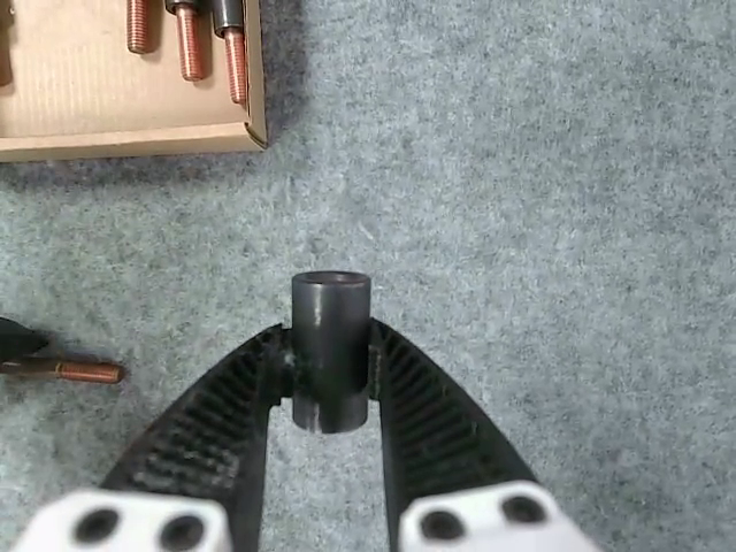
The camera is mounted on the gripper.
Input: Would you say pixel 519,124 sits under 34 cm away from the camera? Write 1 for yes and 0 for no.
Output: 1
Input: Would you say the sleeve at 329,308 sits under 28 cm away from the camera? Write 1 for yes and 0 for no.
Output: 1
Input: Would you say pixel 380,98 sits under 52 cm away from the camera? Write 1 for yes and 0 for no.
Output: 1
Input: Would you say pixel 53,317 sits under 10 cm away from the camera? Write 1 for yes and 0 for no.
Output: 0
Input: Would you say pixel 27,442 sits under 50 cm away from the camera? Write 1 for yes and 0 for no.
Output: 1
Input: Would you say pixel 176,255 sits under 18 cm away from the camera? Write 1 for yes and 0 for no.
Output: 0
